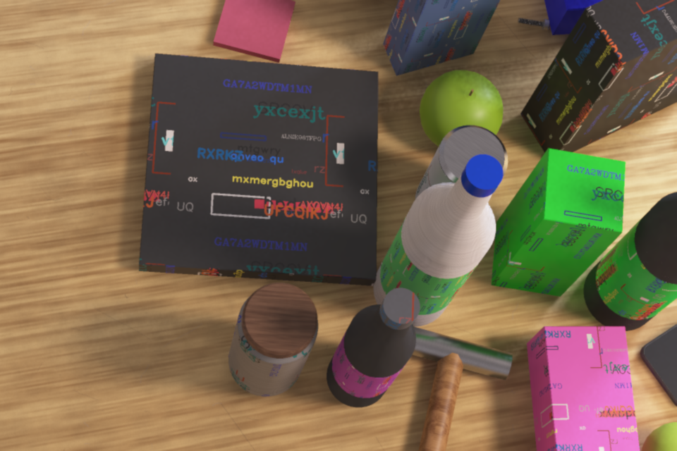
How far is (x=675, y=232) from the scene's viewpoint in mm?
1168

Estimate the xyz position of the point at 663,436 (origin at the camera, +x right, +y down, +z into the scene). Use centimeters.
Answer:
(30.3, 19.6, 126.8)

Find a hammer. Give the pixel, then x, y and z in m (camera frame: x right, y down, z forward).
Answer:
(450, 378), at (0.106, 0.144, 1.289)

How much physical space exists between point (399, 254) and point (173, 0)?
1.316 feet

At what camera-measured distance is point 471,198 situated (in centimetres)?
108.0

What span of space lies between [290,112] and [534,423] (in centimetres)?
39.0

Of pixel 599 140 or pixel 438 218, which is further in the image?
pixel 599 140

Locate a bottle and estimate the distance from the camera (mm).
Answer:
[442,239], 1138 mm

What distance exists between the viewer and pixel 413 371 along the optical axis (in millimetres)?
1313

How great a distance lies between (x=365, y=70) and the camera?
1.396 metres

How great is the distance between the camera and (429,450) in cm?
126.2

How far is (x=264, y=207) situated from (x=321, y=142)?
92mm

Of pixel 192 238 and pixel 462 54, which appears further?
pixel 462 54

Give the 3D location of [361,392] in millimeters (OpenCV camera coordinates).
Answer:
(21, 152, 1239)

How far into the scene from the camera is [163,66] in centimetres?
136.6

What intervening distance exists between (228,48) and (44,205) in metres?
0.251

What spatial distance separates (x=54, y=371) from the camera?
126.4 centimetres

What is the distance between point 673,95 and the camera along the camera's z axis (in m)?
1.420

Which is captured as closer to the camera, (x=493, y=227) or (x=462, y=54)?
(x=493, y=227)
